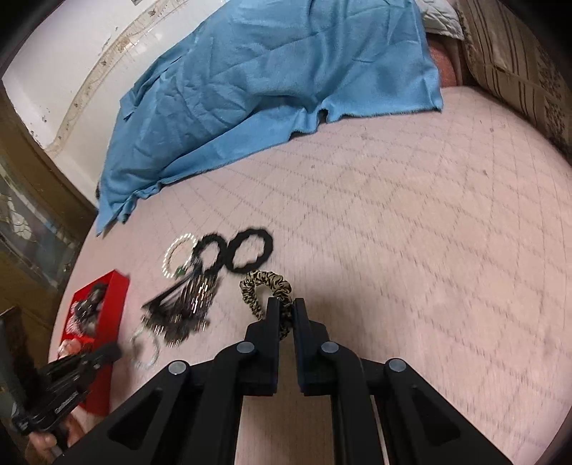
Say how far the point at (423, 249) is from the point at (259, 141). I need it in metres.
distance from the point at (423, 249) to the point at (259, 141) is roughly 0.330 meters

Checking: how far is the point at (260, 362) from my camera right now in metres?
In camera coordinates, the point at (260, 362) has a depth of 0.074 meters.

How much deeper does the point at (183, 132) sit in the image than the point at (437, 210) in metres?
The point at (183, 132) sits deeper in the scene than the point at (437, 210), by 0.231 meters.

